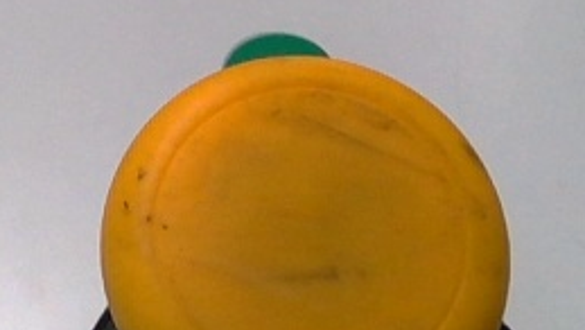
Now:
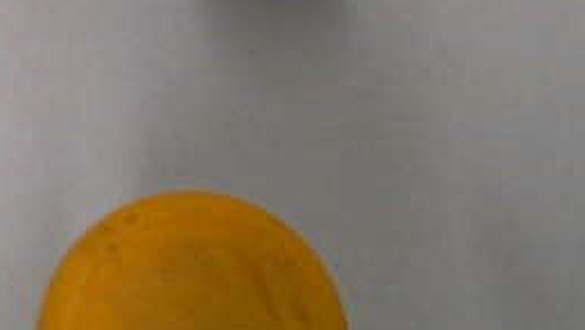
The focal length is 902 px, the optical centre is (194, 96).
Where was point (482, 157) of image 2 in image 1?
out of view
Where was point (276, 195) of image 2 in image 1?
out of view
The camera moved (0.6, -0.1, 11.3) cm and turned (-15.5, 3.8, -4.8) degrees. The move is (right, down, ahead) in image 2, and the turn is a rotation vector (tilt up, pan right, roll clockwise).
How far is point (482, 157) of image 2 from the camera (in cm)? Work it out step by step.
In image 1: out of view, so can't triangulate
Depth ≈ 20.9 cm
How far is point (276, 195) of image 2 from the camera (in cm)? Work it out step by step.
In image 1: out of view, so can't triangulate
Depth ≈ 20.0 cm
